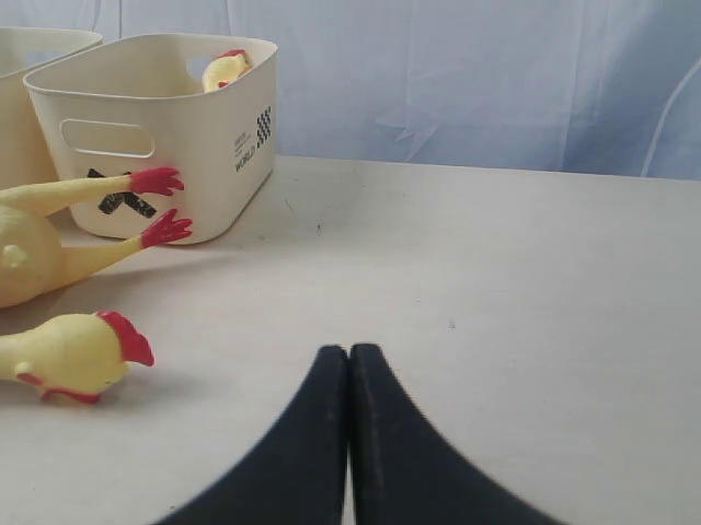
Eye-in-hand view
<question>Estimate the distance from the camera to the spot at (457, 39). Tell me briefly.</question>
<answer>Estimated at 680 mm.</answer>
<question>What distance is there between the spot at (559, 129) and the spot at (351, 381)? Tell me briefly.</question>
<answer>Estimated: 686 mm.</answer>
<question>How far into the scene is the spot at (351, 381), counting from the camera? Answer in a sentence.</question>
<answer>Its depth is about 98 mm.</answer>
<question>Estimate the distance from the camera to the spot at (616, 33). Tell me briefly.</question>
<answer>Estimated at 640 mm.</answer>
<question>Which is further off, the spot at (546, 339) or the spot at (559, 129)? Answer in a sentence.</question>
<answer>That's the spot at (559, 129).</answer>
<question>The spot at (633, 396) or the spot at (133, 18), farther from camera? Answer in a sentence.</question>
<answer>I'd go with the spot at (133, 18).</answer>
<question>How distant is the spot at (616, 33) from the spot at (546, 339)? Answer in a sentence.</question>
<answer>It's about 433 mm.</answer>
<question>Please estimate how far the spot at (633, 396) lies from the spot at (457, 39). Answer in a sentence.</question>
<answer>It's about 484 mm.</answer>
